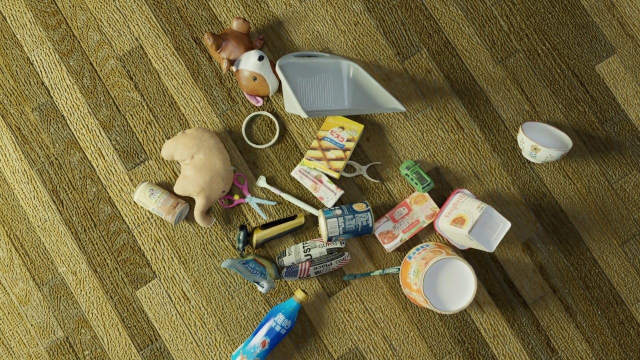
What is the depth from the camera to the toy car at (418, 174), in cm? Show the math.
Opposite edges: (403, 162), (429, 190)
Actual size across the view ~ 8.7 cm
Size in pixels = sqrt((429 - 403)**2 + (190 - 162)**2) = 38 px
Focal length ~ 460 px
Distance = focal length * actual size / size in pixels = 460 * 8.7 / 38 = 105.3 cm
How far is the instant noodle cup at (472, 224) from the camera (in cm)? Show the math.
Opposite edges: (443, 205), (498, 244)
Actual size across the view ~ 14.5 cm
Size in pixels = sqrt((498 - 443)**2 + (244 - 205)**2) = 67 px
Distance = focal length * actual size / size in pixels = 460 * 14.5 / 67 = 99.6 cm
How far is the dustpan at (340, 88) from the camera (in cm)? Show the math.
Opposite edges: (286, 111), (402, 104)
Actual size across the view ~ 24.7 cm
Size in pixels = sqrt((402 - 286)**2 + (111 - 104)**2) = 116 px
Distance = focal length * actual size / size in pixels = 460 * 24.7 / 116 = 97.9 cm
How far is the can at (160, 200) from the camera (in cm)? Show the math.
Opposite edges: (136, 187), (186, 216)
Actual size across the view ~ 13.1 cm
Size in pixels = sqrt((186 - 136)**2 + (216 - 187)**2) = 58 px
Distance = focal length * actual size / size in pixels = 460 * 13.1 / 58 = 103.9 cm
